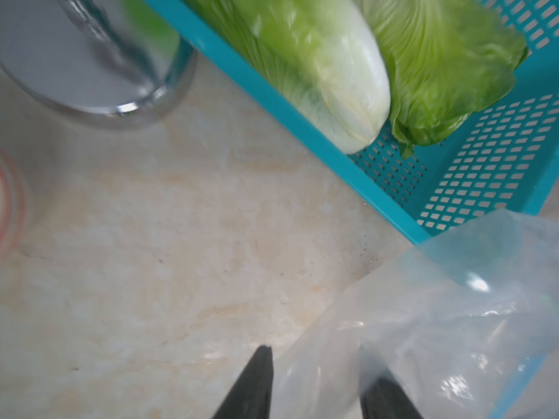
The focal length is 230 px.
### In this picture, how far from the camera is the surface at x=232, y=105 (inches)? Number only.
9.5

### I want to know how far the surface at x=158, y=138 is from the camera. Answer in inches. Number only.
9.1

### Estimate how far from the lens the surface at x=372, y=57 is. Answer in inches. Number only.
6.7

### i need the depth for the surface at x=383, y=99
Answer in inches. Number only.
7.4

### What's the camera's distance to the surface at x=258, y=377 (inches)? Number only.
2.9

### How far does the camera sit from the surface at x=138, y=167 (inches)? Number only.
9.0

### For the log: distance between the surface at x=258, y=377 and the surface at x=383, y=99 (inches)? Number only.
7.8

